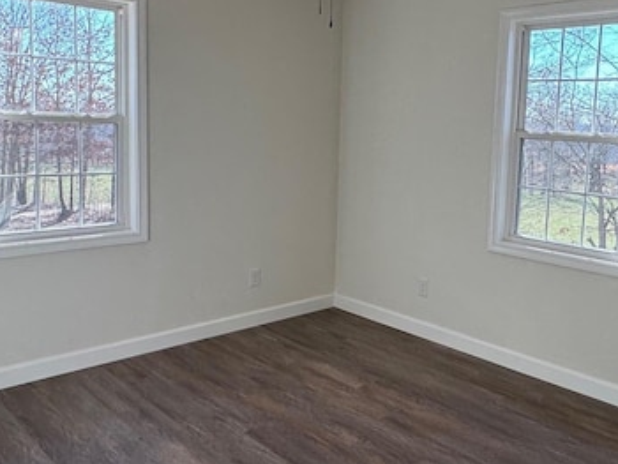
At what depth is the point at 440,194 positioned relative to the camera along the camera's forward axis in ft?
13.3

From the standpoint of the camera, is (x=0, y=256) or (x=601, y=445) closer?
(x=601, y=445)

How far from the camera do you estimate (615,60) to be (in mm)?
3154

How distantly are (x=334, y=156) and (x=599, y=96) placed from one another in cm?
208

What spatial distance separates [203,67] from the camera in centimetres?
400

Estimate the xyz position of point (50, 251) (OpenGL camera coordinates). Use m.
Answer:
(-1.41, -0.10, -3.65)

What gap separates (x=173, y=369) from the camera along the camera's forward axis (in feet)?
12.5

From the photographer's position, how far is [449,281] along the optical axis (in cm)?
408

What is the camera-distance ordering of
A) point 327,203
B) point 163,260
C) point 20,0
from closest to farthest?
point 20,0
point 163,260
point 327,203

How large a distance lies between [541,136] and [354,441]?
6.56 feet

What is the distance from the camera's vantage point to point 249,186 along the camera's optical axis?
4.36 m

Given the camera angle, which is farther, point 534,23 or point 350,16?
point 350,16

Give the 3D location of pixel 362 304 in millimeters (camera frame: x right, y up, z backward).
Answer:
(420, -545, -4749)

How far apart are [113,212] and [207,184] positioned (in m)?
0.60

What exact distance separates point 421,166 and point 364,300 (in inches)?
46.3

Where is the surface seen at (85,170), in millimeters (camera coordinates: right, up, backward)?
(-1274, 366, -3771)

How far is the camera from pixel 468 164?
12.7ft

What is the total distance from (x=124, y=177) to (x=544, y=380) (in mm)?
2777

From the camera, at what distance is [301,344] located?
4.18 m

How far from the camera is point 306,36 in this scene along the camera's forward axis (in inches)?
175

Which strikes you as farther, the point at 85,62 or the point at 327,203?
the point at 327,203

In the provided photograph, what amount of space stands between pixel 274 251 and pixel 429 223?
1.16 metres

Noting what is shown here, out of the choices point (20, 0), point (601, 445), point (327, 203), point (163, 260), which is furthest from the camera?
point (327, 203)
